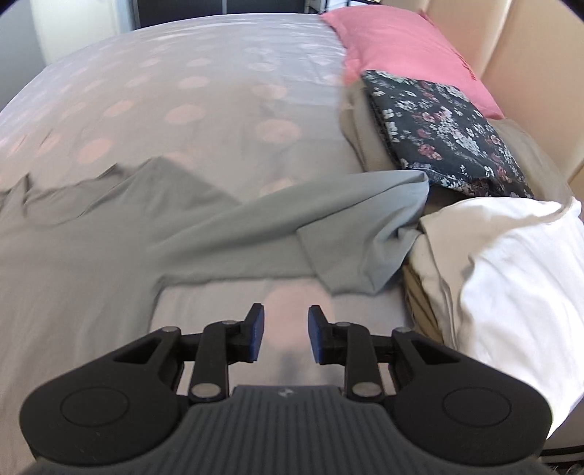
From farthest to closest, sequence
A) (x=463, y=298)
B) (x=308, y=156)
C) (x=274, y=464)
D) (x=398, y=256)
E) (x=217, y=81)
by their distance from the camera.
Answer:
(x=217, y=81), (x=308, y=156), (x=398, y=256), (x=463, y=298), (x=274, y=464)

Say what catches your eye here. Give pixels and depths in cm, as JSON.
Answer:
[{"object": "pink pillow", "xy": [401, 48], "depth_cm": 55.0}, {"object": "beige folded cloth", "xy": [430, 255], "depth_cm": 24.8}, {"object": "dark floral folded cloth", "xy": [437, 128], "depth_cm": 32.1}, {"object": "white cloth", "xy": [511, 274], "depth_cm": 17.9}]

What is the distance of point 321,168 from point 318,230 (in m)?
0.131

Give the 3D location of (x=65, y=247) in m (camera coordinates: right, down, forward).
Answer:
(-0.309, 0.000, 0.290)

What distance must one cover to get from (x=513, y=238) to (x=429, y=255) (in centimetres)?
9.1

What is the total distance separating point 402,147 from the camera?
30.2cm

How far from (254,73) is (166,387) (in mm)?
685

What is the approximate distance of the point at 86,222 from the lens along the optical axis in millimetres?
314

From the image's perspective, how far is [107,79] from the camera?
0.578m

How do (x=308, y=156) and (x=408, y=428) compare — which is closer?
(x=408, y=428)

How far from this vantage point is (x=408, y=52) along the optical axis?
1.773ft

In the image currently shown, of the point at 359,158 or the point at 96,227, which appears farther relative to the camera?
the point at 359,158

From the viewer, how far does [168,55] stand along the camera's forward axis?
2.148ft

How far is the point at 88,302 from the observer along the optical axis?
0.847 feet

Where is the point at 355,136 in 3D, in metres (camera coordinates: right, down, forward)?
(0.108, -0.177, 0.403)

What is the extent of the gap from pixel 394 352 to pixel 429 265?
0.192 m

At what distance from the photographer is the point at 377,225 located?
0.291m

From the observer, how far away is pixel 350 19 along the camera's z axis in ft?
2.389
